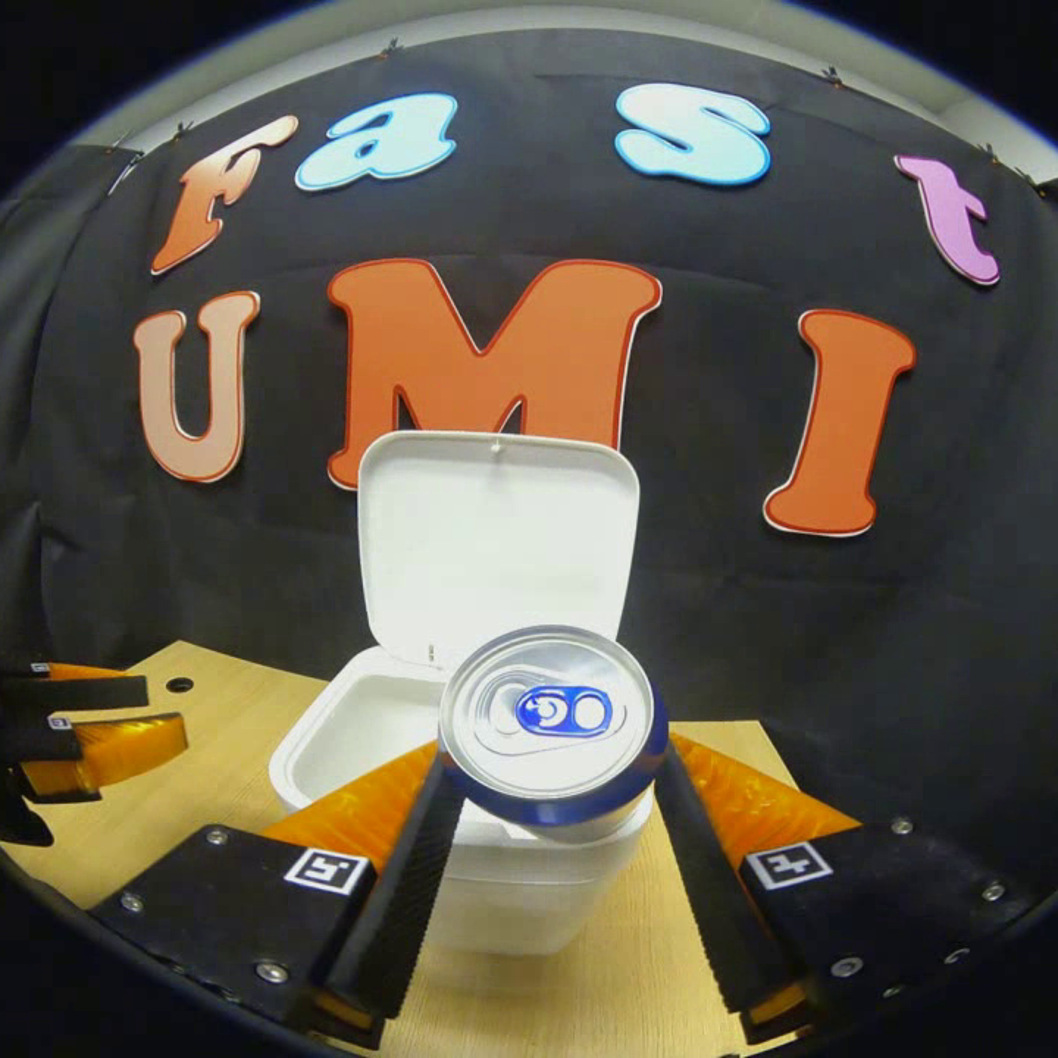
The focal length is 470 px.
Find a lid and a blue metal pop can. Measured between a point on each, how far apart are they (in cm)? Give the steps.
Lid: at (497, 512), depth: about 30.1 cm
Blue metal pop can: at (556, 739), depth: about 11.1 cm
Gap in the image plane: about 8.6 cm
Depth gap = 30.1 - 11.1 = 19.0 cm
Straight-line distance = sqrt(gap in the image plane^2 + depth gap^2) = sqrt(8.6^2 + 19.0^2) = 20.9 cm
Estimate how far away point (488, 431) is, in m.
0.46
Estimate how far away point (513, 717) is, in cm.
11.5
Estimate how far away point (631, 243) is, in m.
0.37
